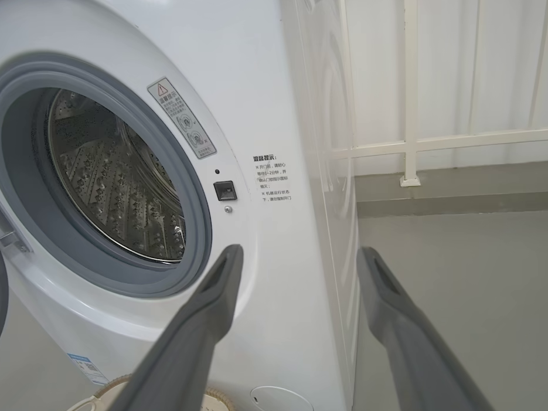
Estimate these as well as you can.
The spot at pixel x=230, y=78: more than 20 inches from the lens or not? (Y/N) N
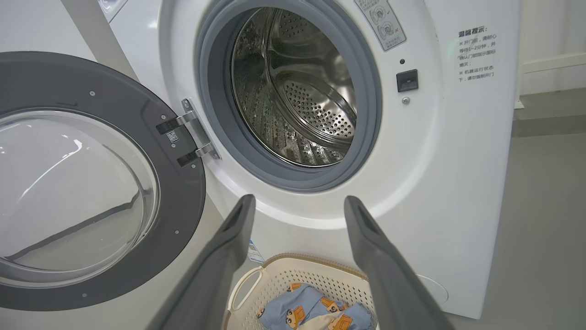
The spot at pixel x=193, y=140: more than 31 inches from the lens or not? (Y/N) N
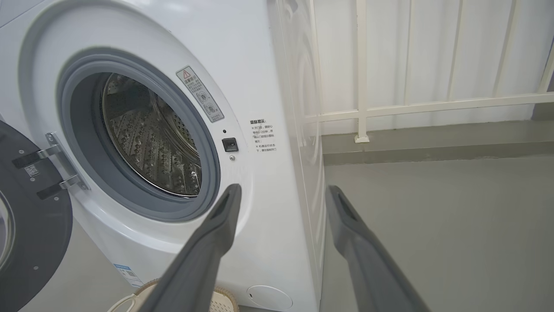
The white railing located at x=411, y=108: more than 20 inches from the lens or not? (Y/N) Y
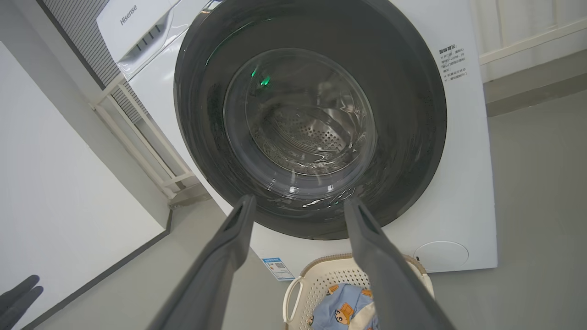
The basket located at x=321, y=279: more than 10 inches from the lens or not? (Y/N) Y
